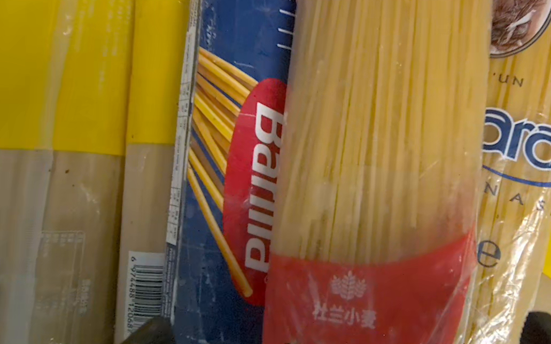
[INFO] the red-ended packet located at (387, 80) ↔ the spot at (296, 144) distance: 3.7 cm
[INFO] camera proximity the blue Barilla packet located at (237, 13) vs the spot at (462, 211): The spot at (462, 211)
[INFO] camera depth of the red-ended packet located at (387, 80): 11.4 cm
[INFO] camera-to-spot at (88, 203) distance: 18.7 cm
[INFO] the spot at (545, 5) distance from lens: 12.8 cm
